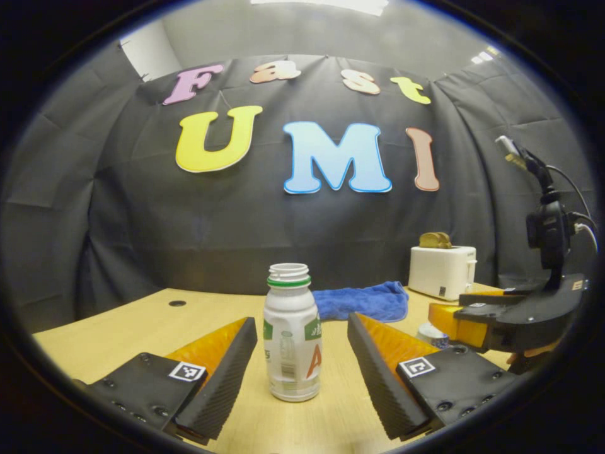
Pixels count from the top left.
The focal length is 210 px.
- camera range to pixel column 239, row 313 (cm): 45
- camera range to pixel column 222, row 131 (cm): 61
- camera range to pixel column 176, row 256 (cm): 59
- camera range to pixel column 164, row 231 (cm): 58
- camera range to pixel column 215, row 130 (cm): 60
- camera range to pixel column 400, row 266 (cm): 64
